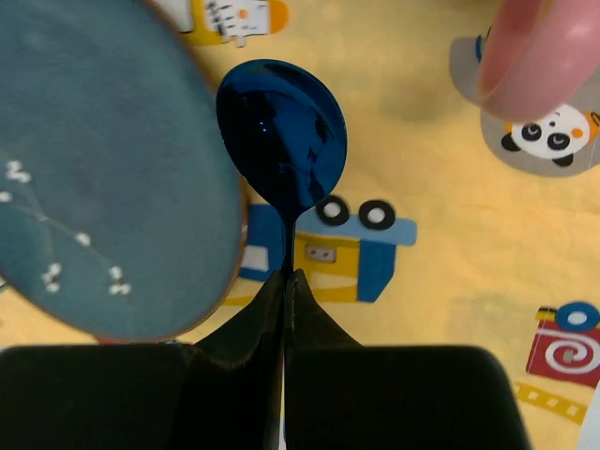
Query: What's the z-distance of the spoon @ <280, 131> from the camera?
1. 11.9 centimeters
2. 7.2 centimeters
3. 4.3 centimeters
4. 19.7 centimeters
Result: 1. 11.9 centimeters
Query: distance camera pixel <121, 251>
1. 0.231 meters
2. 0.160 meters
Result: 1. 0.231 meters
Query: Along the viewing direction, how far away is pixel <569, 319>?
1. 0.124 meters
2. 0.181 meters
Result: 2. 0.181 meters
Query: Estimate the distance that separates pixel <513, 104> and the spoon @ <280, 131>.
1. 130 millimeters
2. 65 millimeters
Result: 2. 65 millimeters
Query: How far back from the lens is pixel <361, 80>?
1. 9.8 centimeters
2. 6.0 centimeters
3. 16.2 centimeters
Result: 3. 16.2 centimeters
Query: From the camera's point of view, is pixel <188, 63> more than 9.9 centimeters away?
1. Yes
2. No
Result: 1. Yes
